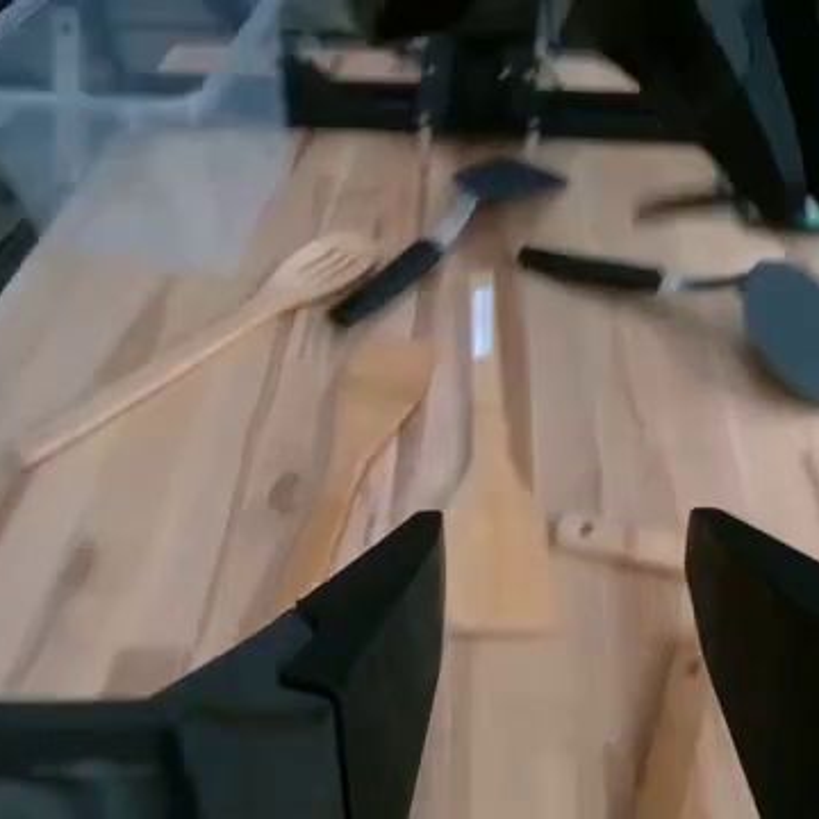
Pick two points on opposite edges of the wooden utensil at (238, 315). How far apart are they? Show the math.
Real span: about 29.0 cm
Edges: (25, 437), (369, 241)
Apparent span = sqrt((369 - 25)^2 + (437 - 241)^2) = 396 px
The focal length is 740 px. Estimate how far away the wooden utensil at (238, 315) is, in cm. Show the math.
Distance = focal length * real span / apparent span = 740 * 29.0 / 396 = 54.2 cm
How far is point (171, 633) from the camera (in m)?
0.391
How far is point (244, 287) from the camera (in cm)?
57.9
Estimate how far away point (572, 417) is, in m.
0.506
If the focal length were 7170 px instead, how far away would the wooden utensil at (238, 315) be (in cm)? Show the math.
Distance = focal length * real span / apparent span = 7170 * 29.0 / 396 = 525.1 cm
